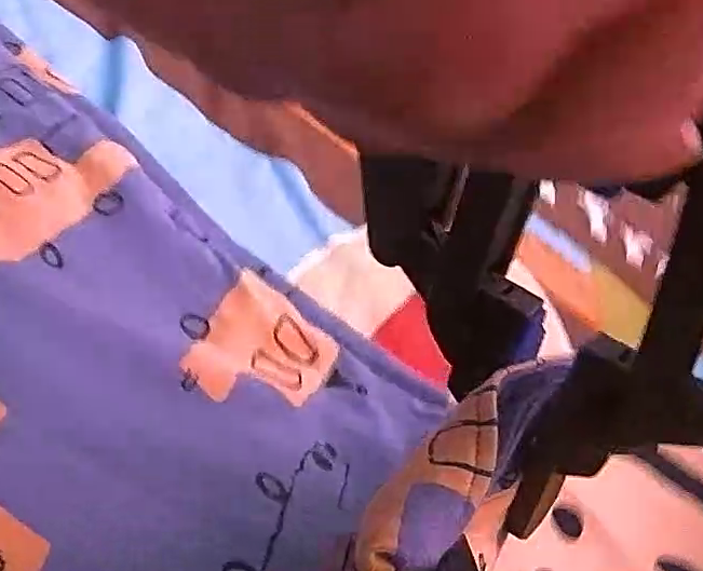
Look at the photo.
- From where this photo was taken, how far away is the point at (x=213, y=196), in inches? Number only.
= 12.4
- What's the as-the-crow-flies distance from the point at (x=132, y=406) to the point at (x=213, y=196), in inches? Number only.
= 5.3
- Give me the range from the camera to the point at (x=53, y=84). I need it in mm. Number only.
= 296
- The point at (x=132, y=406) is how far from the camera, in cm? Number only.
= 19.5
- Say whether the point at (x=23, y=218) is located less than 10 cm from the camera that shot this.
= nope
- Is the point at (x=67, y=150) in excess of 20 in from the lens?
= nope
